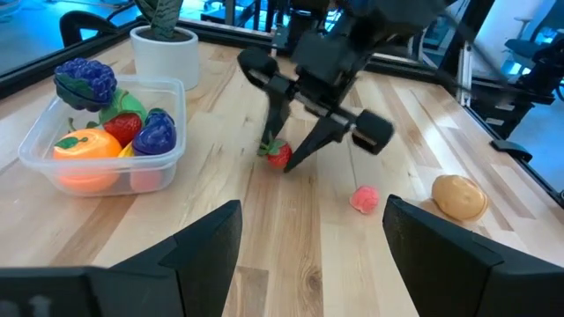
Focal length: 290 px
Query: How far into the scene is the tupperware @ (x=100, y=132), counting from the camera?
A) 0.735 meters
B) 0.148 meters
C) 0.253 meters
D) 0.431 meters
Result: C
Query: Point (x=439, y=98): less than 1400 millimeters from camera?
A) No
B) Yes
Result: B
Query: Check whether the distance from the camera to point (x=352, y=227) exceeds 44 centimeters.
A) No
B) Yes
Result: A
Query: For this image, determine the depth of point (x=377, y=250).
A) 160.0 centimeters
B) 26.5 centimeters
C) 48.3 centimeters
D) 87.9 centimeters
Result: B
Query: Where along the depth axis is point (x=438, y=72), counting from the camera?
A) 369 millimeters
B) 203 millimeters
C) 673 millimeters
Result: C
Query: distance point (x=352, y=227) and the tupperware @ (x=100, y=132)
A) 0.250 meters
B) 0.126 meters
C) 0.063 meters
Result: A
